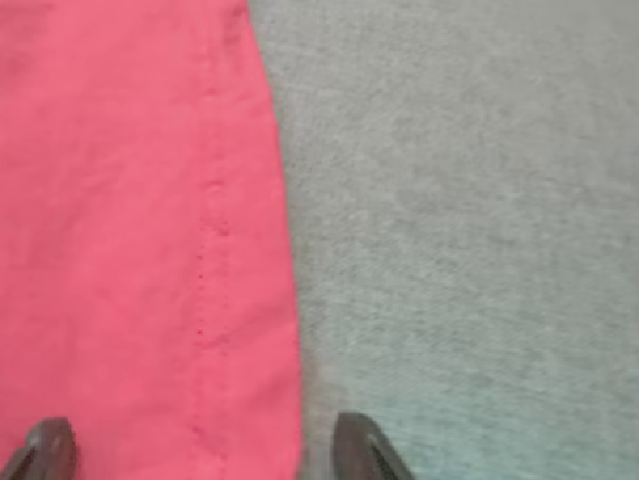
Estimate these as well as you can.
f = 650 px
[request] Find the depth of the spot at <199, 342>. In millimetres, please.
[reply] around 107 mm
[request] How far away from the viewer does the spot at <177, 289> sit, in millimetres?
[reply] around 114 mm
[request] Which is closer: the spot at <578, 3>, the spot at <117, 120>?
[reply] the spot at <117, 120>
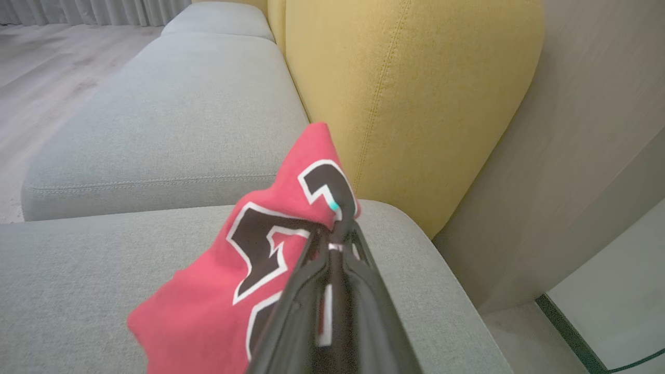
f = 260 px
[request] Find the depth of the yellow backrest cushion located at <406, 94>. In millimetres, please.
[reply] around 377 mm
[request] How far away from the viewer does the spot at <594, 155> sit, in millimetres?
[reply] around 369 mm
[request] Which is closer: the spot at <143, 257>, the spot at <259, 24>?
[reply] the spot at <143, 257>
